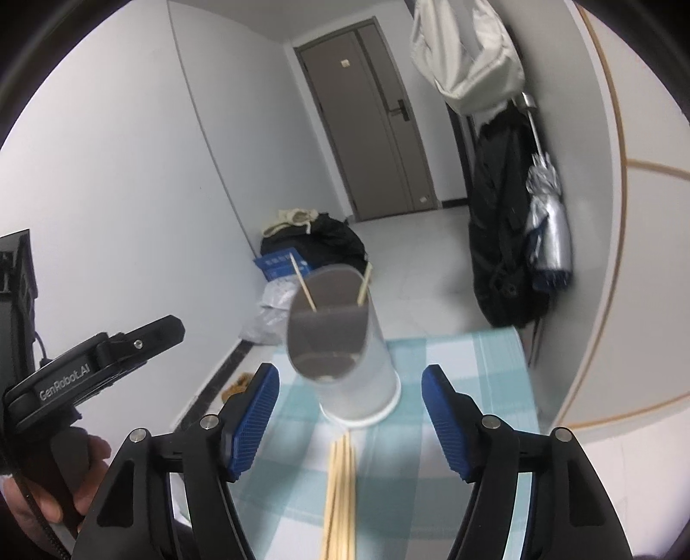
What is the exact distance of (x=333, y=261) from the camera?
4.559 feet

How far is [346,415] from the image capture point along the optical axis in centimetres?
30.5

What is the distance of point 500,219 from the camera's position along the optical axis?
40.0 centimetres

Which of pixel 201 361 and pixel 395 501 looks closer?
pixel 395 501

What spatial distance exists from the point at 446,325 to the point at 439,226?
1.18 metres

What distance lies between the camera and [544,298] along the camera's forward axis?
42.2 cm

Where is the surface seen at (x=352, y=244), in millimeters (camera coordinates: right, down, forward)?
(2, -294, 1417)

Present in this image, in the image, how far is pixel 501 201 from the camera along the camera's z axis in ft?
1.24

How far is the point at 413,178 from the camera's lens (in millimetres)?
2261

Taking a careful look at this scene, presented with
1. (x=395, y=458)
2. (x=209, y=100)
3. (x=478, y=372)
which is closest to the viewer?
(x=395, y=458)

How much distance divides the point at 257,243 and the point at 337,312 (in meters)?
1.32

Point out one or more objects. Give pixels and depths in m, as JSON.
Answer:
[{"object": "holder", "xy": [349, 366], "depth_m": 0.265}]

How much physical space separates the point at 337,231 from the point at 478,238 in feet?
3.35

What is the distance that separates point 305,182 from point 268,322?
1295mm

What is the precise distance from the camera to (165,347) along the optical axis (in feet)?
0.41

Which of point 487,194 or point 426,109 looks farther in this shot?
point 426,109

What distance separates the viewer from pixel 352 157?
230.4 centimetres

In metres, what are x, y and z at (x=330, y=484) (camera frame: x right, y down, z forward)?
(-0.024, 0.215, 0.252)
